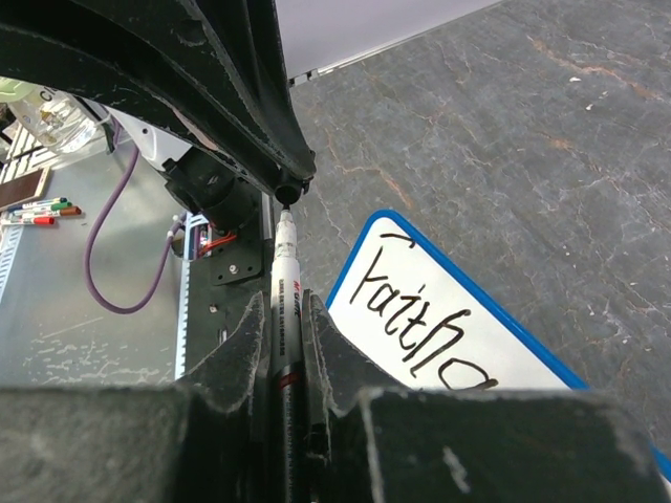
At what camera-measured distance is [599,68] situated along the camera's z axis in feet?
1.769

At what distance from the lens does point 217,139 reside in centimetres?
16.4

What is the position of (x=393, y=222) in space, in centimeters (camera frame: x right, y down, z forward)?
(4.0, -2.0, 32.4)

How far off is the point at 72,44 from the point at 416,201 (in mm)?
438

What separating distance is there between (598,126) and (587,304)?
0.206 m

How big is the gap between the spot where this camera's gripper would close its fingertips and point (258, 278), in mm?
393

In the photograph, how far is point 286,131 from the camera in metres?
0.181

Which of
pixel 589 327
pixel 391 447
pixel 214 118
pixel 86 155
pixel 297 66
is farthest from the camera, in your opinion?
pixel 86 155

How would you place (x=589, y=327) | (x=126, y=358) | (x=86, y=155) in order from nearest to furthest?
(x=589, y=327), (x=126, y=358), (x=86, y=155)

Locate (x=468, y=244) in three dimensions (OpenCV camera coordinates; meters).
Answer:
(0.134, -0.007, 0.477)

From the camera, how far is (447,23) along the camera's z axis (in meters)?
0.661

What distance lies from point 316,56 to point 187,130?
2.074 ft

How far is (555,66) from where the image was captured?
56.0cm

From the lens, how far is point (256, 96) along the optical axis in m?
0.165

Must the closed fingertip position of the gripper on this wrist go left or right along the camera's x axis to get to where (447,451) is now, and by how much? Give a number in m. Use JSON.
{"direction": "right", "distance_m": 0.023}

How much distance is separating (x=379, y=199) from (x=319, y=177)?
9.3cm

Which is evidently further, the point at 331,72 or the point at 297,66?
the point at 297,66

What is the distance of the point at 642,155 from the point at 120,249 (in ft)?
2.108

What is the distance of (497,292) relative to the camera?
1.453 feet

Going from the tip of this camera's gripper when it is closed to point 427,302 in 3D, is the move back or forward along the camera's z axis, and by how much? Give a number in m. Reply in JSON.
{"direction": "forward", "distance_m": 0.156}

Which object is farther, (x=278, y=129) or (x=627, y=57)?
(x=627, y=57)

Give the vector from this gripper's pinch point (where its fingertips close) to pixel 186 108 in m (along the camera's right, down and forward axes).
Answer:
(-0.036, -0.066, 0.002)

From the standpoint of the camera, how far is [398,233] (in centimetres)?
32.1

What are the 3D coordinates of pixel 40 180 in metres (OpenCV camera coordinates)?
(-0.543, -0.131, 0.785)

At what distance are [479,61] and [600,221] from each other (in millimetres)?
276

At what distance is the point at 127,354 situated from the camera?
0.537 metres

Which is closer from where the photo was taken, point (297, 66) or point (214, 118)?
point (214, 118)
